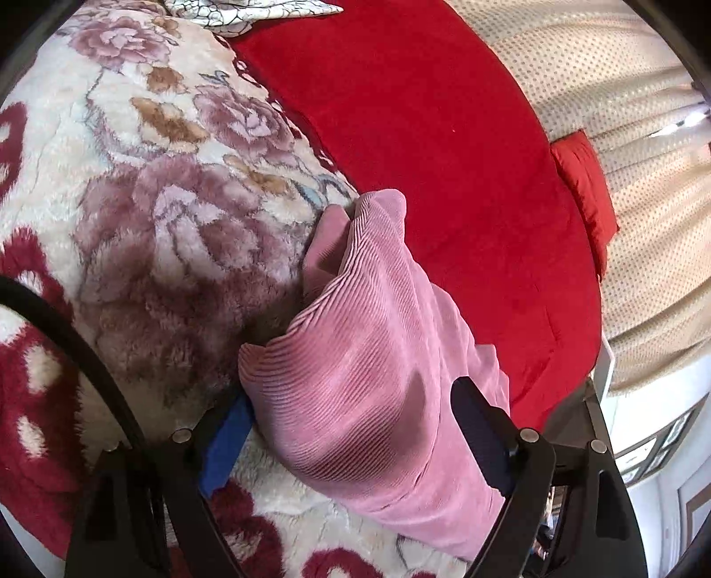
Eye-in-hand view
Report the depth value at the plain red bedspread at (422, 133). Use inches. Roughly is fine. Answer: The camera is 15 inches from the plain red bedspread at (422, 133).
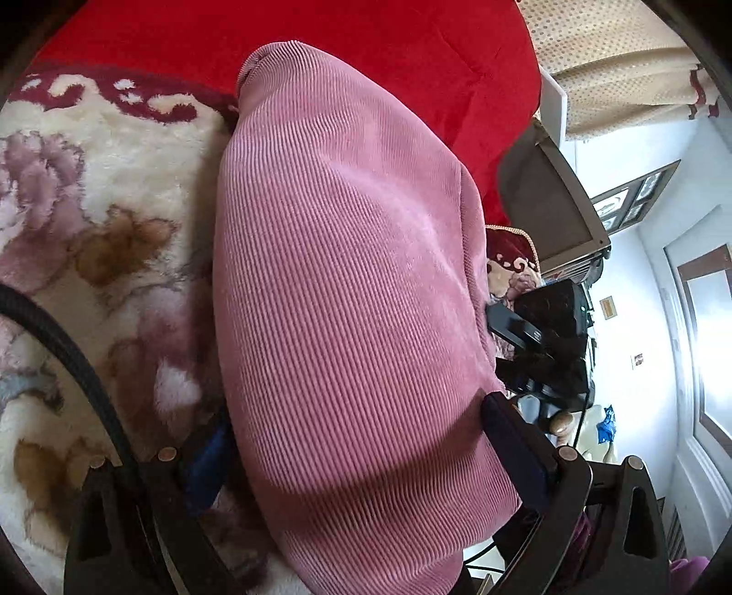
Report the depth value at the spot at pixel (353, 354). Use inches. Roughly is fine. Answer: The camera is 3 inches from the spot at pixel (353, 354).
